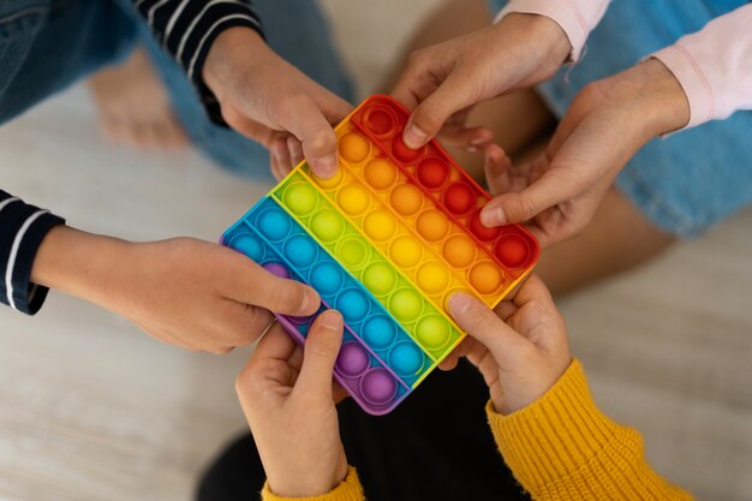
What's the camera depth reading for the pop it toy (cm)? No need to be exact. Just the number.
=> 61
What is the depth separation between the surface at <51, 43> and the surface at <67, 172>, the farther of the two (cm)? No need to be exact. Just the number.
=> 20
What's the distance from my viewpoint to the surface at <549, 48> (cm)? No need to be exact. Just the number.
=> 65
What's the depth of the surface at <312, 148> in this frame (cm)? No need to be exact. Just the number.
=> 59
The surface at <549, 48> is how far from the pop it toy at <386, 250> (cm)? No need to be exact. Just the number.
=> 16
